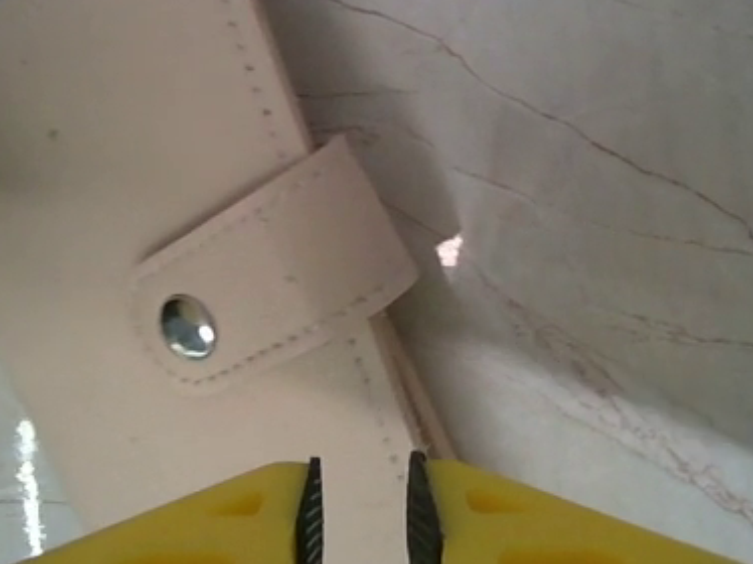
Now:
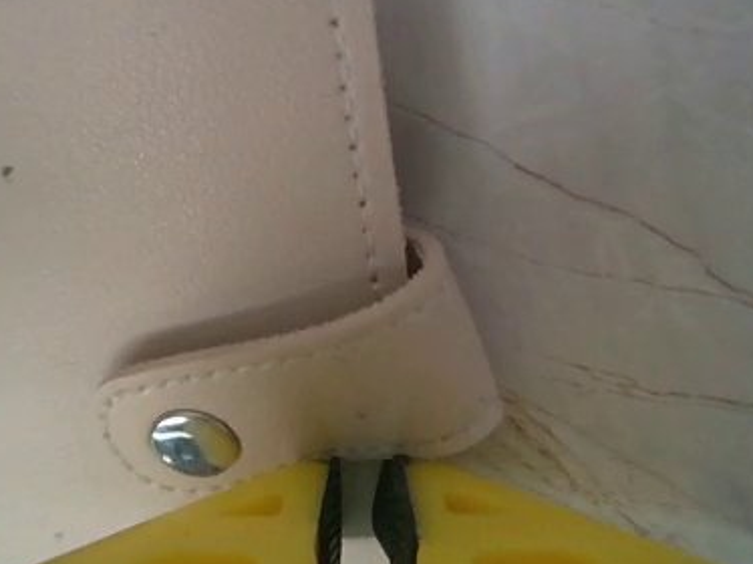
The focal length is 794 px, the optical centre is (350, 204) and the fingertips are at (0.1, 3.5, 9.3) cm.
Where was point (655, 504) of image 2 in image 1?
[695, 439]
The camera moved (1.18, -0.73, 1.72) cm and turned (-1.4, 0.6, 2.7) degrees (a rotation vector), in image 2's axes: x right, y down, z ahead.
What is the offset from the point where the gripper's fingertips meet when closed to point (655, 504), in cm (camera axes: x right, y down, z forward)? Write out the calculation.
In image 1: (695, 439)
Lens distortion: small
With the camera's turn undone = (695, 439) rotated by (1.4, -0.6, -2.7) degrees = (693, 401)
Parallax in y = 401 − 504 = -103 px
Pixels from centre = 401 − 204 = 197 px
Depth = (focal length × move down − pixels from centre × move ahead) / parallax = (794 × (-0.73) − 197 × 1.72) / (-103) = (-579.62 − 338.84) / (-103) = -918.46 / (-103) = 8.9 cm
Right of the camera = (x − centre x) × depth / focal length = (655 − 350) × 8.9 / 794 = 3.4 cm
Down from the camera = (y − centre y) × depth / focal length = (504 − 204) × 8.9 / 794 = 3.4 cm
Offset = (right, down, depth) − fingertips = (3.4, 3.4, 8.9) − (0.1, 3.5, 9.3) = (3.3, -0.1, -0.4) cm
If I closed now, would that point be between the fingertips? maybe
